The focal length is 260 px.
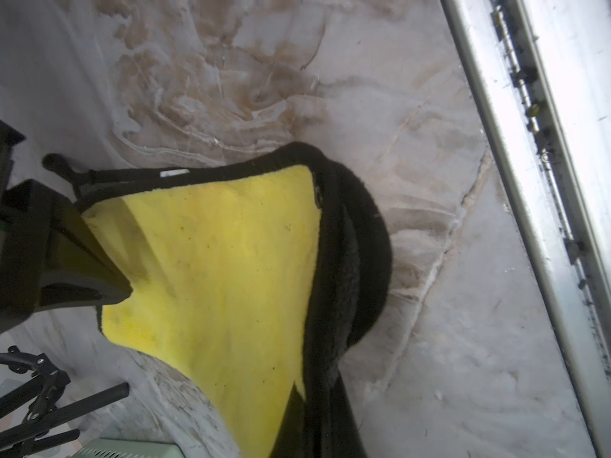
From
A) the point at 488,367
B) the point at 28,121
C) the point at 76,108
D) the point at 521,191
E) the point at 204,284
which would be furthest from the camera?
the point at 28,121

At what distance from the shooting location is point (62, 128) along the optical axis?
0.222 metres

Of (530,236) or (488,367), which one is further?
(488,367)

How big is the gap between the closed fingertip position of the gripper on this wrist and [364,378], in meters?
0.084

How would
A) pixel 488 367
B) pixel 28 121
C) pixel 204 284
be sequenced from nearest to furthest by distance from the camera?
pixel 488 367
pixel 204 284
pixel 28 121

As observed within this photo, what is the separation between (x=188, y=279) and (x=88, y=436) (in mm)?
427

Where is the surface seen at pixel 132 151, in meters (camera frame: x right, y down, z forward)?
(-0.125, -0.053, 0.195)

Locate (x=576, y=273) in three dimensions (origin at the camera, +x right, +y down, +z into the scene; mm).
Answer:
(116, 18, 102)

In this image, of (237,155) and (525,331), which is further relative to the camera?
(237,155)

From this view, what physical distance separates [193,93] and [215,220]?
7.2cm

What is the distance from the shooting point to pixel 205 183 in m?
0.165

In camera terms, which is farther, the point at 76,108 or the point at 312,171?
the point at 76,108

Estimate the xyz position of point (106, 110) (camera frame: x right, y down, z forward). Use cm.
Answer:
(-14.2, -8.0, 19.5)

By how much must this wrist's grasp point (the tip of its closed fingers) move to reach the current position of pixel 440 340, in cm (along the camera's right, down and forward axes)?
(6.8, 0.4, 4.1)

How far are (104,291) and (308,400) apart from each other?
157 mm

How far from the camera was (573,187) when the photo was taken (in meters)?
0.096

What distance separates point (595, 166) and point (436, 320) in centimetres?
8.9

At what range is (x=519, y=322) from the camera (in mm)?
116

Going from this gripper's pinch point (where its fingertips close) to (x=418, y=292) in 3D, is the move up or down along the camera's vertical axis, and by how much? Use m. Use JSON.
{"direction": "up", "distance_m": 0.021}

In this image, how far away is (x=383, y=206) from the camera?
0.423 ft

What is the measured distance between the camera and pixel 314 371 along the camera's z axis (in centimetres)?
7.7

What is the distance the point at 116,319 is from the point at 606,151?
312mm

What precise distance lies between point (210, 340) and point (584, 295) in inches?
8.54

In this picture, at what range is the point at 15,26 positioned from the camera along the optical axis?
21.2 cm

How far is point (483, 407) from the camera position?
0.439 feet

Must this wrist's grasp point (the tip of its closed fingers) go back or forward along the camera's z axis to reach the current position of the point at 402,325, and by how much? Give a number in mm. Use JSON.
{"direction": "forward", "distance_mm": 47}

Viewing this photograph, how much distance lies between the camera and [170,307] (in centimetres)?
20.1
